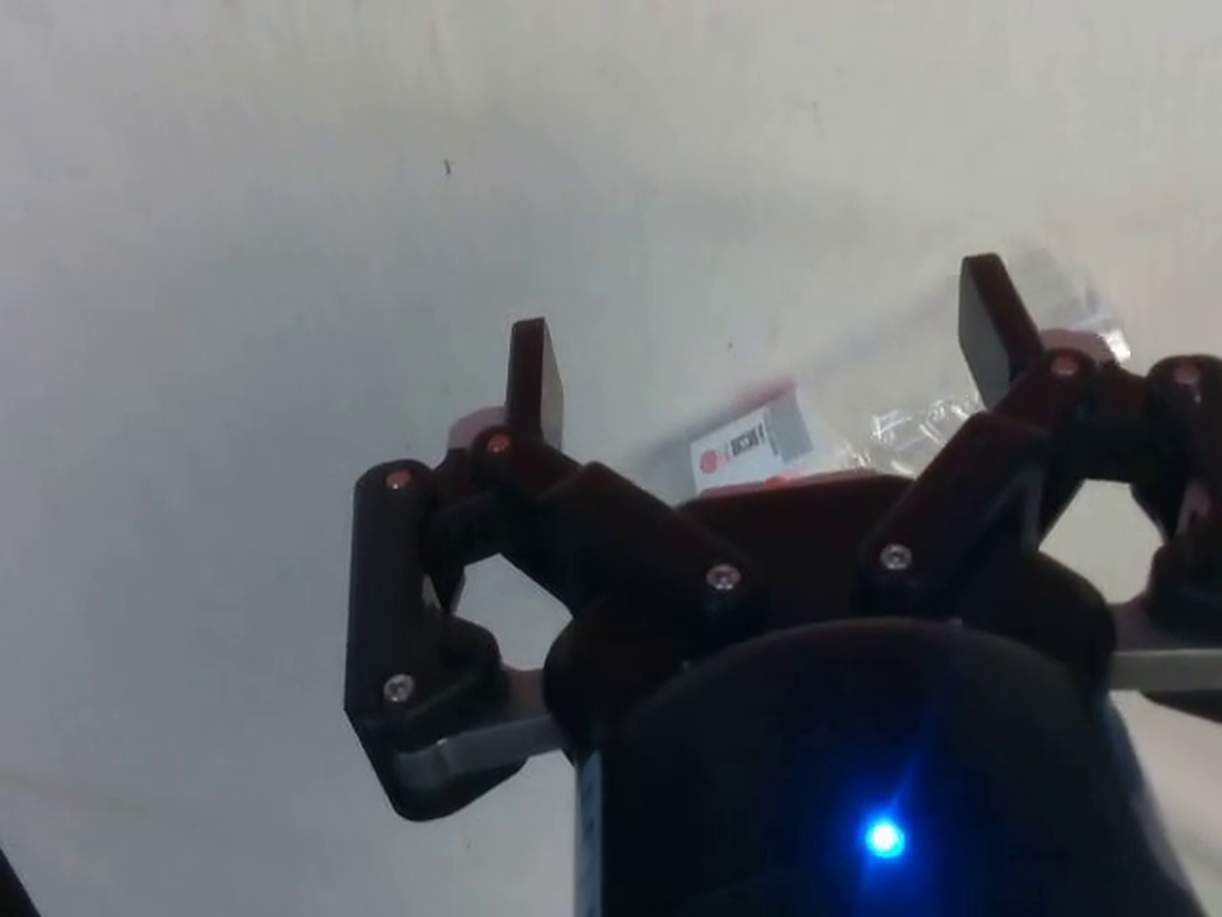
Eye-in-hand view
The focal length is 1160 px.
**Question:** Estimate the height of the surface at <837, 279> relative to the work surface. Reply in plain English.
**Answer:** Its height is 0.0 inches.

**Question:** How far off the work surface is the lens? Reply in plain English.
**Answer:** The camera is at 15.4 inches.

